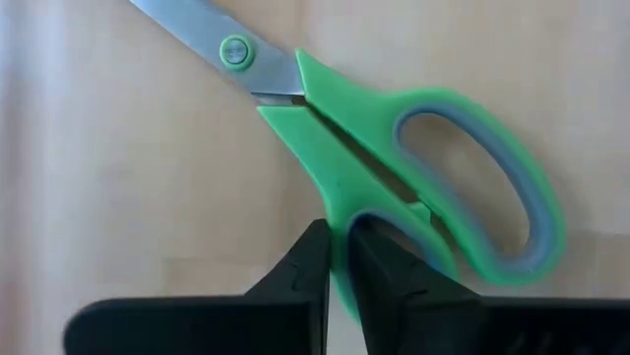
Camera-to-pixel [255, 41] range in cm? Roughly 9.9 centimetres.
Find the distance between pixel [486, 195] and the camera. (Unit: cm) Roughly 10.4 centimetres.
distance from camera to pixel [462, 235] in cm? Roughly 9.9 centimetres.
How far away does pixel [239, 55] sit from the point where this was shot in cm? Roughly 9.9 centimetres.
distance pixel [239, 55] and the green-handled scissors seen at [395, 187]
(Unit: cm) Roughly 6.4 centimetres.
